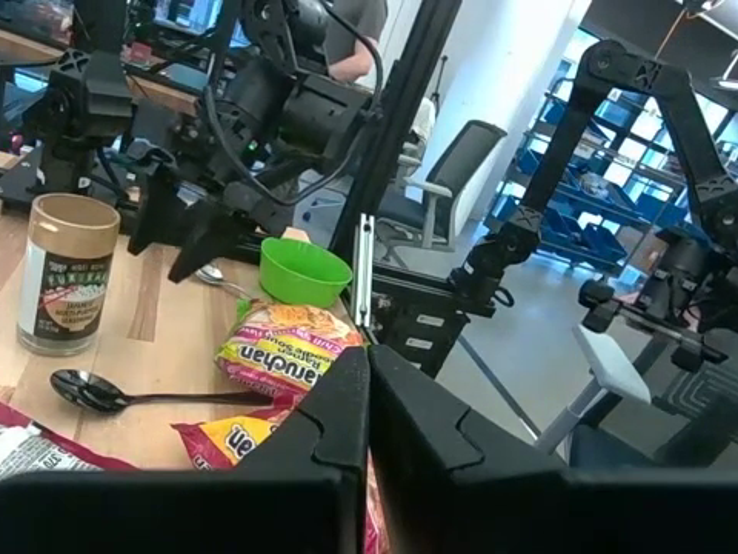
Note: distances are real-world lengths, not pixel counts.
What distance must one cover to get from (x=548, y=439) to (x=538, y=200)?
0.745 meters

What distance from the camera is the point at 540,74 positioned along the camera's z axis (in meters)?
4.100

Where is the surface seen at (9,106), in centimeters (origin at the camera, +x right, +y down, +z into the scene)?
(-134.0, -63.5, 174.0)

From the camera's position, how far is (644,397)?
38.39 inches

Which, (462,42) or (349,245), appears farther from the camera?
(462,42)

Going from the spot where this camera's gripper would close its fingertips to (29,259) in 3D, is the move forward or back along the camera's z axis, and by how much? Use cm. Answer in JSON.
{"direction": "forward", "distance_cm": 22.1}

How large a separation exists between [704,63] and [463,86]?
2.572 m

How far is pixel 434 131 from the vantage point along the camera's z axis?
13.144 ft

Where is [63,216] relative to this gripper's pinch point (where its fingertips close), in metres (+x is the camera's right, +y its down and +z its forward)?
(-0.224, -0.065, 0.236)

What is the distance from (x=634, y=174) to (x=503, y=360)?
298.6 cm

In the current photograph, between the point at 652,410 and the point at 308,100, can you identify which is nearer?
the point at 308,100

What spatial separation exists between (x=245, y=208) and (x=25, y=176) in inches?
14.43

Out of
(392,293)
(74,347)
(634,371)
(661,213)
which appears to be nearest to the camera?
(74,347)

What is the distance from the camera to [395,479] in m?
0.080

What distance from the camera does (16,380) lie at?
325 millimetres

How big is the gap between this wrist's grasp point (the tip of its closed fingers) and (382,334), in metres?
0.655

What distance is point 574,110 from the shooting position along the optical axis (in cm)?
66.5

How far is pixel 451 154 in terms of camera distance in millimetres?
2748

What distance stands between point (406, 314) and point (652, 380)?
83.4 cm

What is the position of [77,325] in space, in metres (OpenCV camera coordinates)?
(-0.220, 0.037, 0.357)

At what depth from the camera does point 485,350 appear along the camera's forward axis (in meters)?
2.992

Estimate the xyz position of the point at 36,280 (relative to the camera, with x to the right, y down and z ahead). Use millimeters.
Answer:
(-236, 3, 332)

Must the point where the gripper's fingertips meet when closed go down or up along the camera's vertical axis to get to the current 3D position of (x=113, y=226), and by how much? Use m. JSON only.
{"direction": "up", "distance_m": 0.056}

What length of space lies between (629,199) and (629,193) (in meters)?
0.060

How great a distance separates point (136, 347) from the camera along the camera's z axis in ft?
1.341

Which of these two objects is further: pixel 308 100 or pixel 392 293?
pixel 392 293

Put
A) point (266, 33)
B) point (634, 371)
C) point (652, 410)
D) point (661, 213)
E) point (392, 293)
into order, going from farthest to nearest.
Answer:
point (661, 213) → point (652, 410) → point (634, 371) → point (392, 293) → point (266, 33)
